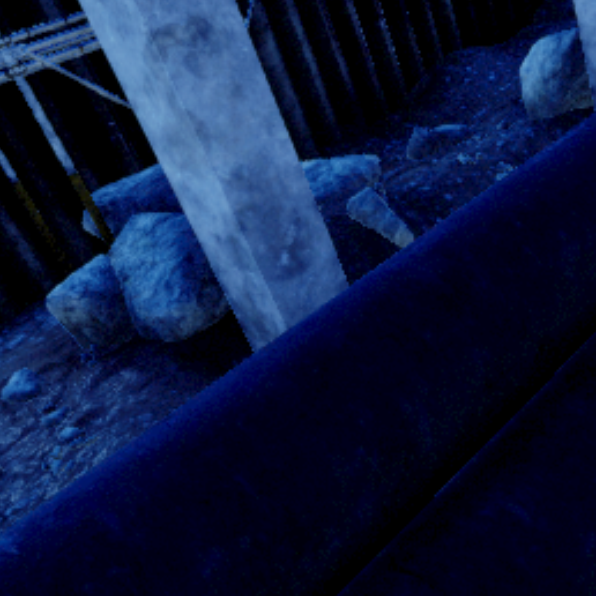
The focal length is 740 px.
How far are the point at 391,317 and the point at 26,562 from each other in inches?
45.5

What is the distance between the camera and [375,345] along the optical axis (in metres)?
2.15

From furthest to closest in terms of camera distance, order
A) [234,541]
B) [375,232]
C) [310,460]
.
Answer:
1. [375,232]
2. [310,460]
3. [234,541]

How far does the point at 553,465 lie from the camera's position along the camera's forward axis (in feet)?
7.46

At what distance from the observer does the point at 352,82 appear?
36.6ft

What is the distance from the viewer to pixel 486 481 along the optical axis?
2300 millimetres

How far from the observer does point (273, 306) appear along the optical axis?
198 inches

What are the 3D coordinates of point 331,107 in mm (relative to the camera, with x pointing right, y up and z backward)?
(562, 2586, -10861)

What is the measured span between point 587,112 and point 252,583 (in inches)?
339

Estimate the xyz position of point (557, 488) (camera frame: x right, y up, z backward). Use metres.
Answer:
(0.83, -0.61, -2.21)

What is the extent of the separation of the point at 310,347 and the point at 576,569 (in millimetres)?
1057

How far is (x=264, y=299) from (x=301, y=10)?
6.72m

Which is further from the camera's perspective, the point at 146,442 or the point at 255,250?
the point at 255,250

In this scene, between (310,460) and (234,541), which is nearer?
(234,541)

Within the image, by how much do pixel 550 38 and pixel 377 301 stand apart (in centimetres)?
818

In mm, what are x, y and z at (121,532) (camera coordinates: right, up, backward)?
(-398, -552, -1745)

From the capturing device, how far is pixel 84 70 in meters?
8.85

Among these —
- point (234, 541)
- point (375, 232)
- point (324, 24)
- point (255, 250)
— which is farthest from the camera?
point (324, 24)

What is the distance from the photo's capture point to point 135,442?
2.03 metres

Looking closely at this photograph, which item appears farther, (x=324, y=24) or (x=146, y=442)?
(x=324, y=24)

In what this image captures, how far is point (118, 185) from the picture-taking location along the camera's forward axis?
7.74 metres

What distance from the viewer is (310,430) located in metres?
1.96

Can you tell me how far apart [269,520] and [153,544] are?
0.28 metres
